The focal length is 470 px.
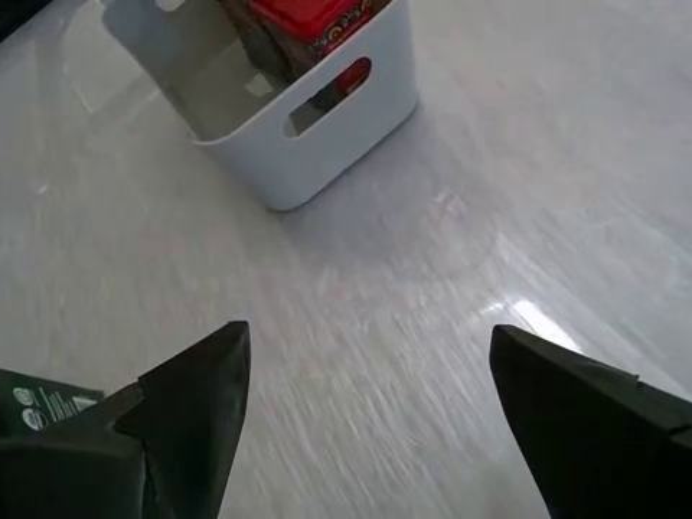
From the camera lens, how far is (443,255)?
0.252m

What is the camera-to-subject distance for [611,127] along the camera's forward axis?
0.252 meters

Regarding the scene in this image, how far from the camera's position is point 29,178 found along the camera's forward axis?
1.365ft

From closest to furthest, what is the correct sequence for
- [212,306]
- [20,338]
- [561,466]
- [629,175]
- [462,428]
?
[561,466] < [462,428] < [629,175] < [212,306] < [20,338]

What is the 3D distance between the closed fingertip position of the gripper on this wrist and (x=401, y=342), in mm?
134

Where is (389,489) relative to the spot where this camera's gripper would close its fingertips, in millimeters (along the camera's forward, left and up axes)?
(103, -14, -85)

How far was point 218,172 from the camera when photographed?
33.7cm

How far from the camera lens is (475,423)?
212 millimetres

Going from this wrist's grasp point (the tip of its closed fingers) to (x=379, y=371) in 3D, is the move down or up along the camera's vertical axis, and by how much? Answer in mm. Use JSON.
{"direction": "down", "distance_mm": 37}

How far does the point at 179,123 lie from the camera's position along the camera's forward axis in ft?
1.235

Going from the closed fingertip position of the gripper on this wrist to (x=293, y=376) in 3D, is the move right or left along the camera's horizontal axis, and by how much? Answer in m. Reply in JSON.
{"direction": "left", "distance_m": 0.035}

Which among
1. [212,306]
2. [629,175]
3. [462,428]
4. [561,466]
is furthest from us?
[212,306]

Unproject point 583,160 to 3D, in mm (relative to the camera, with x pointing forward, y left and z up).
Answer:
(249, -124, 52)

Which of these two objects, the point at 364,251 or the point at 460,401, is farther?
the point at 364,251

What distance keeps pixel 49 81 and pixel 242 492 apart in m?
0.471

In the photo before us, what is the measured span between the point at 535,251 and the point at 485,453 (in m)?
0.100

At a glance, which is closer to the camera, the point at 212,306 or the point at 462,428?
the point at 462,428

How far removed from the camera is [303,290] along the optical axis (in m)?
0.271

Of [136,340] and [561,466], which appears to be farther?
[136,340]

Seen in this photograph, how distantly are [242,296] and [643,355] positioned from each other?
20.6 cm

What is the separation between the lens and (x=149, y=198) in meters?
0.350

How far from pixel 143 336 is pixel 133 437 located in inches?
10.29

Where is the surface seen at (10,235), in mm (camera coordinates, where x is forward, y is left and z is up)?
(388, 288, 20)

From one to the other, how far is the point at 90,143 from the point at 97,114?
3.4 centimetres

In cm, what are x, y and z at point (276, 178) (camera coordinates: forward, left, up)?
(26.1, 3.9, 4.5)

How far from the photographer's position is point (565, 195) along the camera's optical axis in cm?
24.4

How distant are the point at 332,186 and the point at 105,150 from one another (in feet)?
0.738
